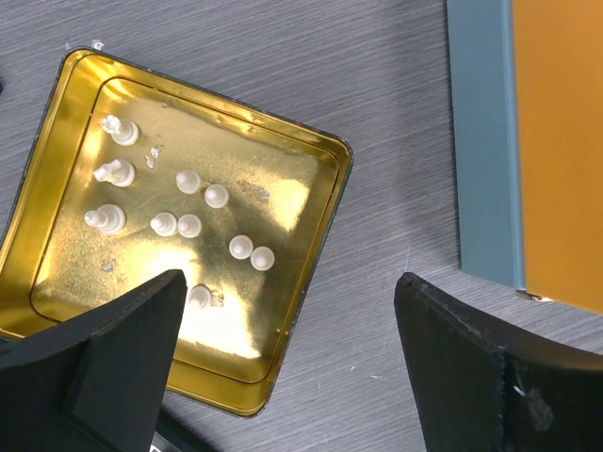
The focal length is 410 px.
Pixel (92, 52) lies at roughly 22.0 cm from the camera.
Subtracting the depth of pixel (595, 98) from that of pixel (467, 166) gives 10.7 cm.
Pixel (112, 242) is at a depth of 26.9 cm.
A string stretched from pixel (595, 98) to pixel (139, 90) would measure 25.1 cm.
